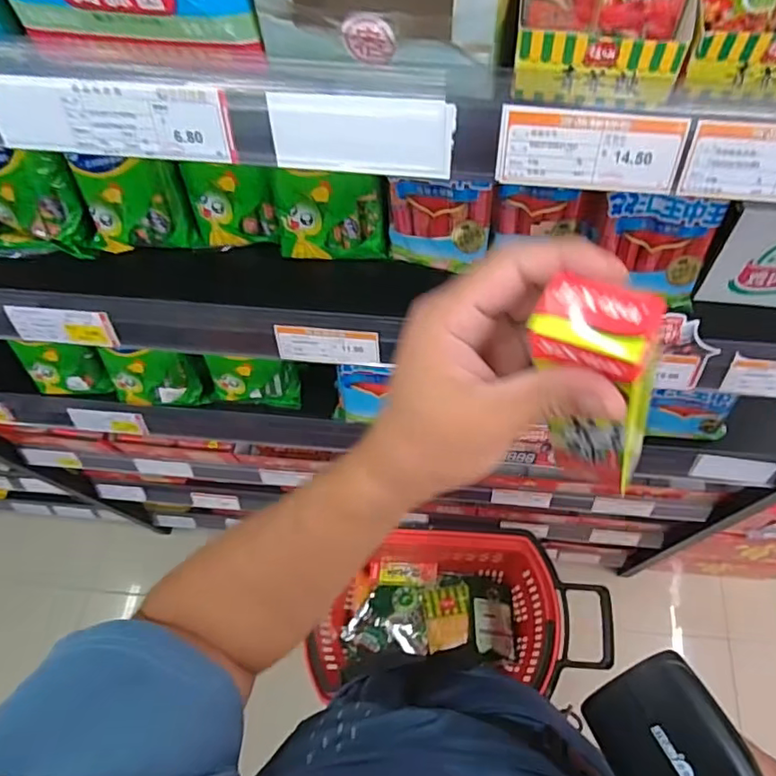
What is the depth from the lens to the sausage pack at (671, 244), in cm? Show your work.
Edge pixels: (599, 228), (719, 228)
Real size parallel to the image plane: about 10.5 cm
Size in the image = 719 - 599 = 120 px
Focal length: about 550 px
Distance from the camera = focal length * real size / size in the image = 550 * 10.5 / 120 = 48.1 cm
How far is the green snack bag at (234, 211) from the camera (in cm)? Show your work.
Edge pixels: (178, 164), (278, 240)
Real size parallel to the image plane: about 11.7 cm
Size in the image = sqrt((278 - 178)^2 + (240 - 164)^2) = 126 px
Distance from the camera = focal length * real size / size in the image = 550 * 11.7 / 126 = 51.1 cm
